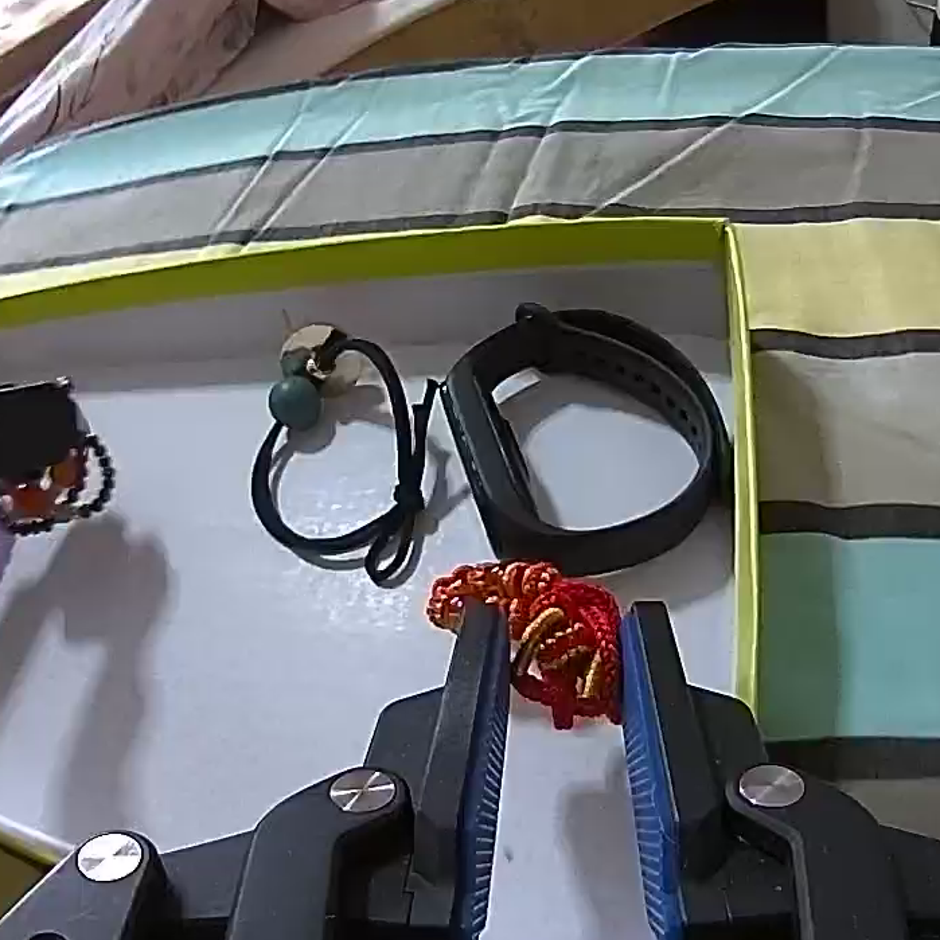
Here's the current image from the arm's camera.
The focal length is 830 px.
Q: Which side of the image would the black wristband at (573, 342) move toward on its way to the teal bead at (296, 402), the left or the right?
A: Left
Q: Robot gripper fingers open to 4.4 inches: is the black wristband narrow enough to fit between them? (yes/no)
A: Yes
